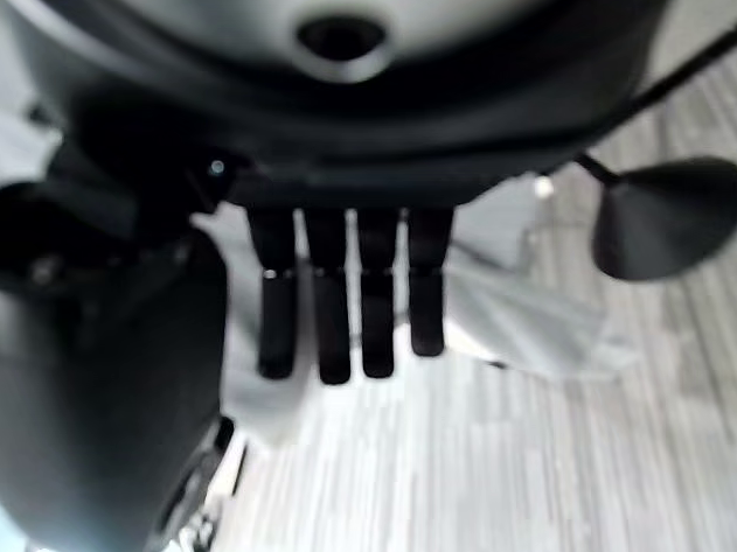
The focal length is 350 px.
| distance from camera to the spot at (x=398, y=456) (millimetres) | 935 |
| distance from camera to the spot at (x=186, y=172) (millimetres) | 62 |
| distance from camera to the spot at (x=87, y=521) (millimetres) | 77 |
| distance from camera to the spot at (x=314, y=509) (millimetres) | 1238 |
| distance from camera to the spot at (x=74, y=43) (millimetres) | 43 |
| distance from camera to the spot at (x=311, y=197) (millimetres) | 80 |
